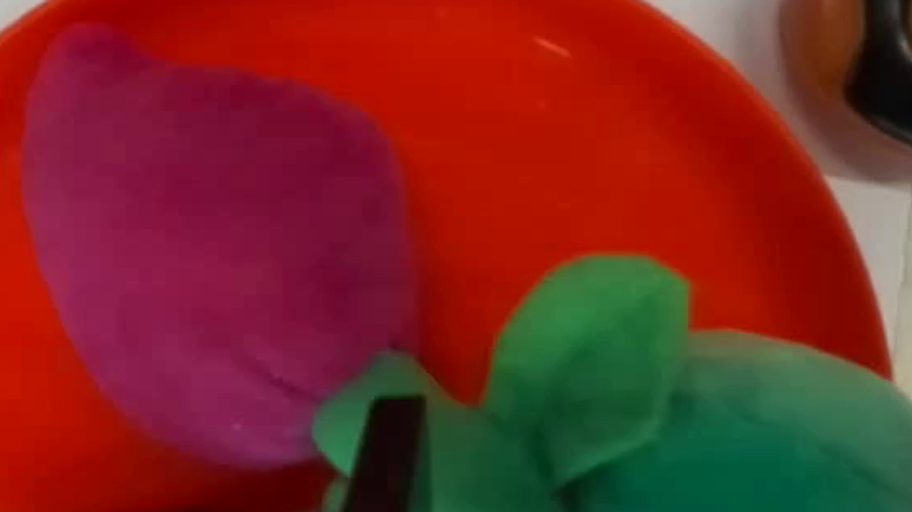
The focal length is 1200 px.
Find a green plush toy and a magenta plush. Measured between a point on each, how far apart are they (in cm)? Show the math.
Green plush toy: pixel (693, 481), depth ≈ 17.4 cm
Magenta plush: pixel (213, 203), depth ≈ 17.3 cm
Difference in the image plane ≈ 8.0 cm
Depth difference = 17.4 - 17.3 = 0.1 cm
Straight-line distance = √(difference in the image plane² + depth difference²) = √(8.0² + 0.1²) = 8.0 cm
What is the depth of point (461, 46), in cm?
21.1
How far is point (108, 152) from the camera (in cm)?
17.7
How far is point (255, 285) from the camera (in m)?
0.17
